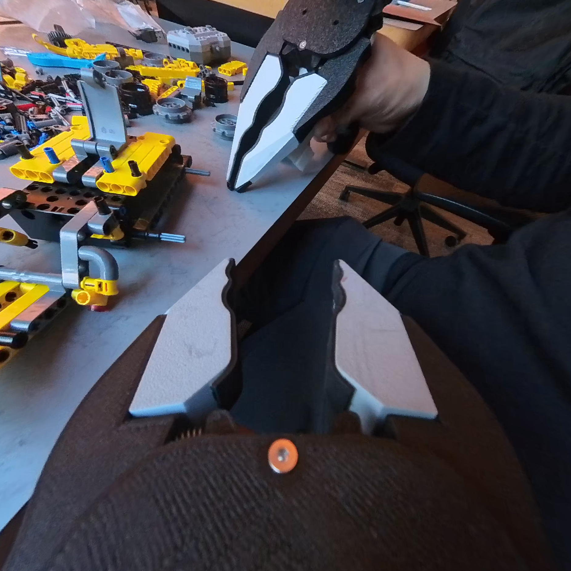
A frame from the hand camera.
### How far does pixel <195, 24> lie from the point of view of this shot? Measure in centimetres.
57.2 centimetres

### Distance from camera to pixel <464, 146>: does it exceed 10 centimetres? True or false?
true

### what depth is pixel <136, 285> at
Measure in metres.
0.149 metres

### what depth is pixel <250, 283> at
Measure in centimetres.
30.3 centimetres

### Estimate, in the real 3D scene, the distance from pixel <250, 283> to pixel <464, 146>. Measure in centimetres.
26.6 centimetres

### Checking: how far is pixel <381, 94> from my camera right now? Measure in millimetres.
204 millimetres

